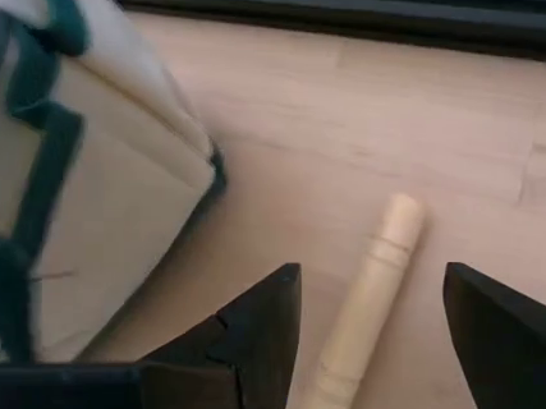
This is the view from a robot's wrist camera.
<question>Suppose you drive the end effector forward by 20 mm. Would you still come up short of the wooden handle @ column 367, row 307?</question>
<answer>yes</answer>
